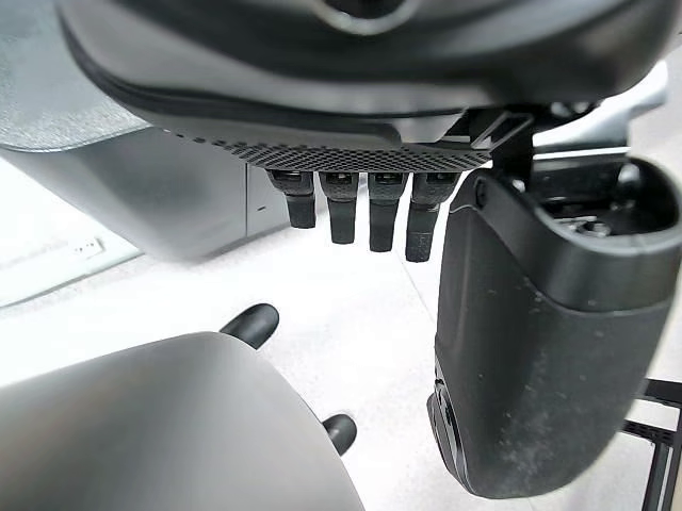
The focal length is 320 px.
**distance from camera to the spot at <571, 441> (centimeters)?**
7.3cm

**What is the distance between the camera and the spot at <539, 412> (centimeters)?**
7.0cm

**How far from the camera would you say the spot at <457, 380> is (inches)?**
3.5in

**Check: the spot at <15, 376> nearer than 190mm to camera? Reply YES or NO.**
NO

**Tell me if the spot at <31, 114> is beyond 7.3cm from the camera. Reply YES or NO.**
YES

